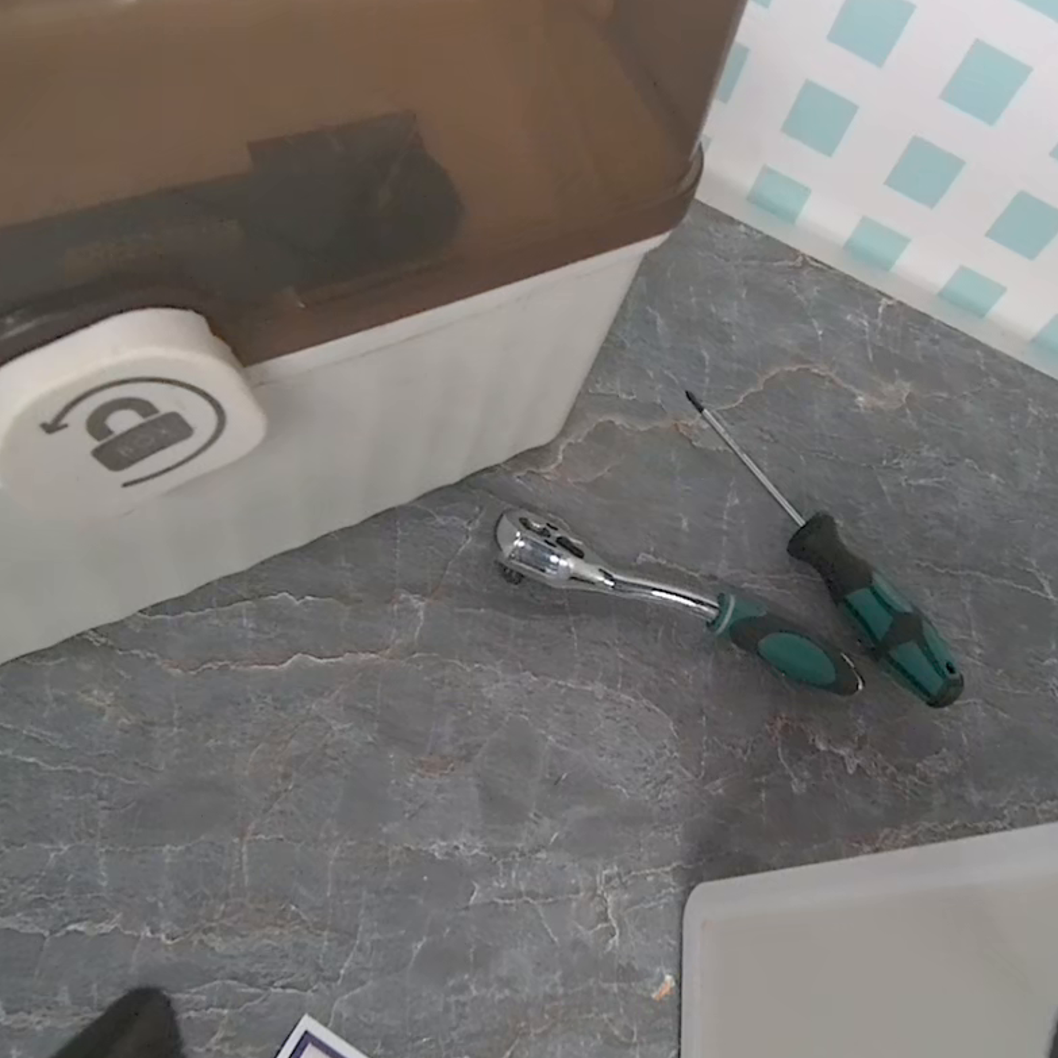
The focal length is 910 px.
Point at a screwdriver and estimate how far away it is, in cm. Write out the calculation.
Pixel: (878, 610)
Edges: (687, 402), (957, 699)
Size in pixels = √((957 − 687)² + (699 − 402)²) = 401 px
Actual size ≈ 16.1 cm
Distance from the camera = focal length × actual size ÷ size in pixels = 910 × 16.1 ÷ 401 = 36.5 cm
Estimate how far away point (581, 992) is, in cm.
29.0
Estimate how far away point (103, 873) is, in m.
0.267
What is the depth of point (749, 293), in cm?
44.4
